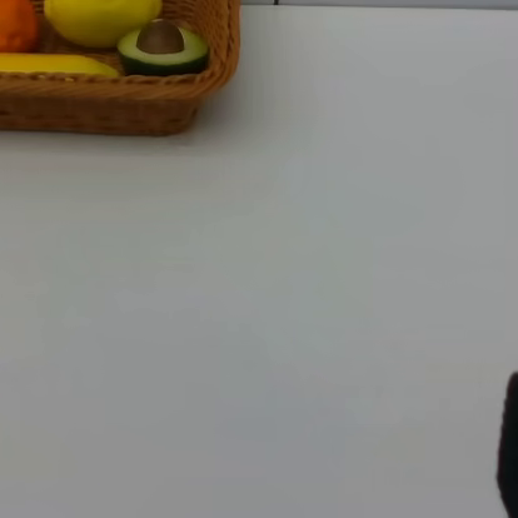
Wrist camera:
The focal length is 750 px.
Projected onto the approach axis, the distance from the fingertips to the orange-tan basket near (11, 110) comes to 42 centimetres.
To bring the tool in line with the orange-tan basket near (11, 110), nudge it left.
